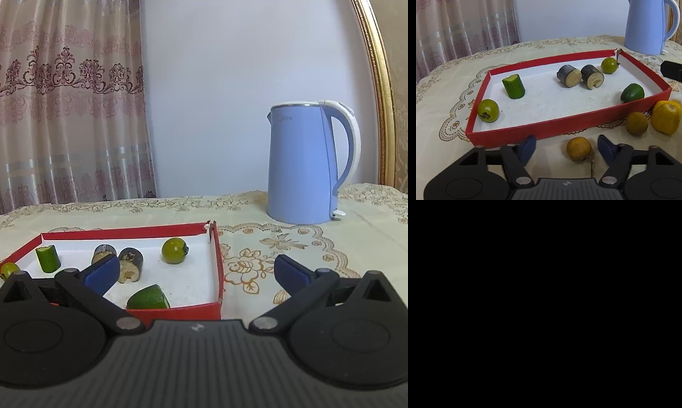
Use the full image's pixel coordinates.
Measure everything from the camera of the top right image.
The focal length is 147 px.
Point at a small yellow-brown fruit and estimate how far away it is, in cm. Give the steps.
Position in the image: (579, 148)
Opposite edges: (566, 153), (591, 145)
Apparent size = √((591 - 566)² + (153 - 145)²) = 26 px
True size ≈ 2.8 cm
Distance = focal length · true size / apparent size = 147 · 2.8 / 26 = 15.8 cm
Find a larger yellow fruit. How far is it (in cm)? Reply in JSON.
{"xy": [666, 118], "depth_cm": 16.1}
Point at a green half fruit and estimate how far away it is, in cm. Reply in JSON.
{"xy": [632, 93], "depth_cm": 20.6}
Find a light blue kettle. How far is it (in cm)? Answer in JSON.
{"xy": [645, 25], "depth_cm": 38.6}
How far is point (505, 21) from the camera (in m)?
1.060
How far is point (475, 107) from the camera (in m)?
0.190
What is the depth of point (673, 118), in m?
0.153
